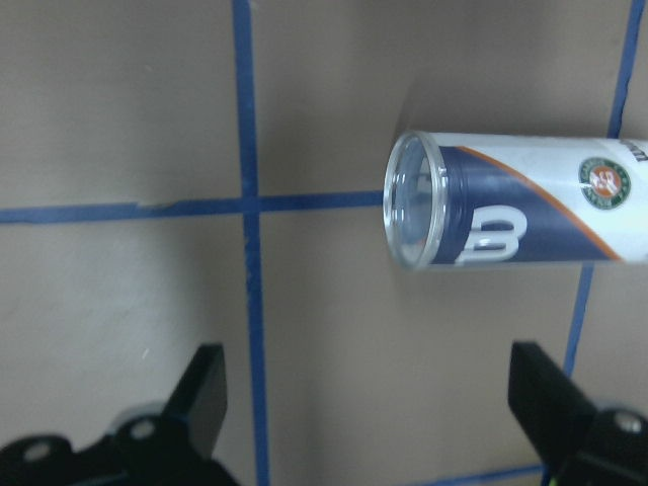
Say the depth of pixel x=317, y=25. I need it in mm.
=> approximately 260 millimeters
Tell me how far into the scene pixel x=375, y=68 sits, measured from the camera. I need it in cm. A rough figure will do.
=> approximately 27 centimeters
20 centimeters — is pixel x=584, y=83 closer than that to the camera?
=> no
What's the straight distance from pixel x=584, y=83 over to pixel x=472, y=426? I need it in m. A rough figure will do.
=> approximately 0.26 meters
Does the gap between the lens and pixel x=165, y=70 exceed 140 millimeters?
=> yes
